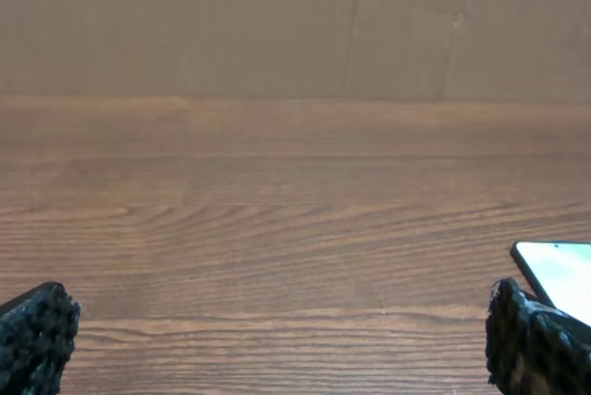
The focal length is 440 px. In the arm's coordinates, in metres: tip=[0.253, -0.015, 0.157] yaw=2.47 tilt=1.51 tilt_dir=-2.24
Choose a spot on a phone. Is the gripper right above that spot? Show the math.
Phone: pixel (576, 278)
Going straight down, the gripper lands: below the image
Error right in the image ≈ 0.235 m
Error up in the image ≈ 0.179 m
Image right, in the arm's axes = (cos(yaw), sin(yaw)) = (cos(2.47), sin(2.47)) = (-0.783, 0.622)
Image up, in the arm's axes = (-sin(yaw), cos(yaw)) = (-0.622, -0.783)
Move = error right * image right + error up * image up = 0.235 * (-0.783, 0.622) + 0.179 * (-0.622, -0.783) = (-0.295, 0.006) m
New position = tip + move = (0.253, -0.015) + (-0.295, 0.006) = (-0.042, -0.009) m
Distance to move = sqrt((-0.295)^2 + 0.006^2) = 0.295 m
Lined up (within 0.02 m)? 0.295 >= 0.02, so no
